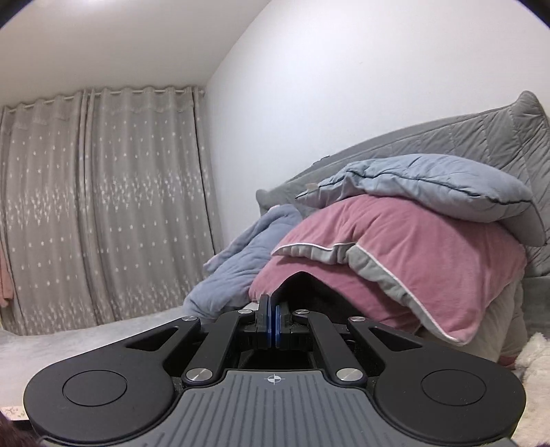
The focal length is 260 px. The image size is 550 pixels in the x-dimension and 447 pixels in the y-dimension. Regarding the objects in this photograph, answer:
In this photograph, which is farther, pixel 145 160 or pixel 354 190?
pixel 145 160

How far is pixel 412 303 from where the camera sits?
26.4cm

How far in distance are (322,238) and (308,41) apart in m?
1.29

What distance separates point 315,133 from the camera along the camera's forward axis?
49.32 inches

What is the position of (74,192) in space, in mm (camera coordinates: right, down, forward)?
(-1716, -398, 1643)

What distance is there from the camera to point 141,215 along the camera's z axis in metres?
2.01

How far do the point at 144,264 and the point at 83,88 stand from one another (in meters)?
1.90

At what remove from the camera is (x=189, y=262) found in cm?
222.0

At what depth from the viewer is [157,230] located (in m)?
2.08

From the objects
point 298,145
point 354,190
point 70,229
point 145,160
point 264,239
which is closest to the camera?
point 354,190

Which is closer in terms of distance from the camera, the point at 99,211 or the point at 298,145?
the point at 298,145

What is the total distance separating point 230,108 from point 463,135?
1.88 m

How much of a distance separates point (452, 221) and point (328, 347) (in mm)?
349

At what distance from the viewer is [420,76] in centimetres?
71.5

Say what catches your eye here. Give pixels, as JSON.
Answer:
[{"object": "pants", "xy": [309, 292]}]

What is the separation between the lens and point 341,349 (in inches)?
2.69

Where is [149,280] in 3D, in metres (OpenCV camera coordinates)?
(-1.109, 0.357, 2.005)

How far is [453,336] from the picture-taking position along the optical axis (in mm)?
214
